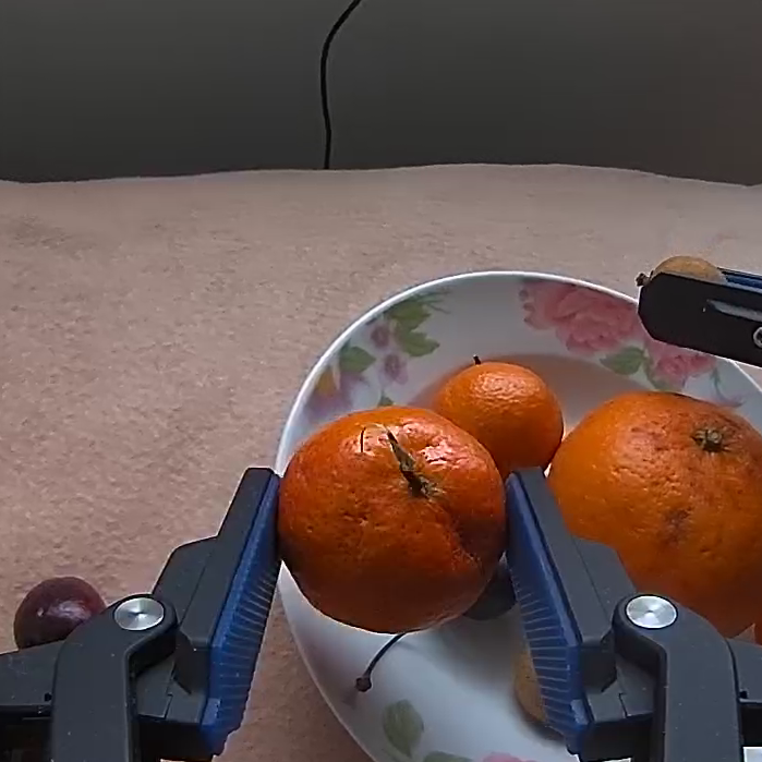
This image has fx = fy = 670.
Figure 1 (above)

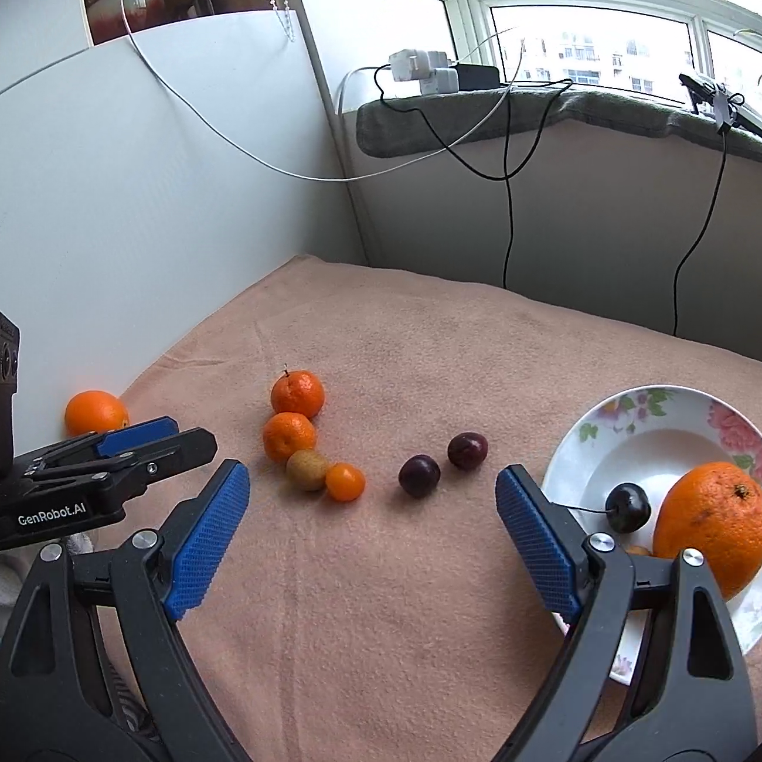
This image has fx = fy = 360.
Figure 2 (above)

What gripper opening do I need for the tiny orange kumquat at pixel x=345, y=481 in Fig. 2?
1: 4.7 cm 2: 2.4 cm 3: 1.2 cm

2

